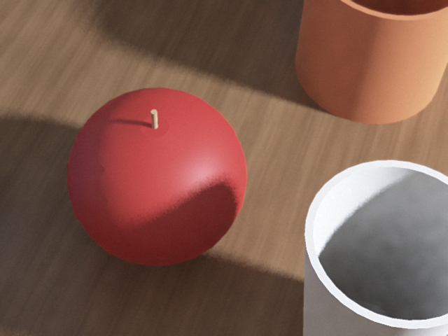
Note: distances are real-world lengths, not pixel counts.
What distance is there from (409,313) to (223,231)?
0.297ft

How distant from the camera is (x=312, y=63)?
44.9 centimetres

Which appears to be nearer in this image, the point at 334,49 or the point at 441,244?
the point at 441,244

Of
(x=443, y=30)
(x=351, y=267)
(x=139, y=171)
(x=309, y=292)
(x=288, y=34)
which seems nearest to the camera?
(x=309, y=292)

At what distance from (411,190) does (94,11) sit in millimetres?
249

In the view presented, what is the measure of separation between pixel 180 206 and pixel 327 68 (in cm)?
13.2

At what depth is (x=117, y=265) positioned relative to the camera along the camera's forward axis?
405 mm

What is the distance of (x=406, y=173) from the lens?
0.324 metres

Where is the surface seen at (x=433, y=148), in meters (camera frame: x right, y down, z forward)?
(0.112, -0.010, 0.451)

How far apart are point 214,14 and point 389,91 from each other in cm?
12.4

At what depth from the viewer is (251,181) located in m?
0.435

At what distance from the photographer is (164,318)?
39.0 cm

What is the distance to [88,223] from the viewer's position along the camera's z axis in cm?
36.7

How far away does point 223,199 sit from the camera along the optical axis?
364 millimetres

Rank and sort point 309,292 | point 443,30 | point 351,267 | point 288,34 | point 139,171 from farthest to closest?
1. point 288,34
2. point 443,30
3. point 351,267
4. point 139,171
5. point 309,292

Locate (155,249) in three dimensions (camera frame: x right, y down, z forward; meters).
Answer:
(-0.029, 0.035, 0.362)

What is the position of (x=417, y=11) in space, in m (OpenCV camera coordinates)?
(0.111, -0.090, 0.482)

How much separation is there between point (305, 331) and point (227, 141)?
89 mm

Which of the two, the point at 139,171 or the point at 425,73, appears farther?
the point at 425,73

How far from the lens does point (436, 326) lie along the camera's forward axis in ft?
0.937

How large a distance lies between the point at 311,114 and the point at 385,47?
0.067 metres

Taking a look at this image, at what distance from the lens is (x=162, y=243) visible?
36.0 centimetres

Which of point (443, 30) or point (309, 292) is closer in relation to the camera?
point (309, 292)
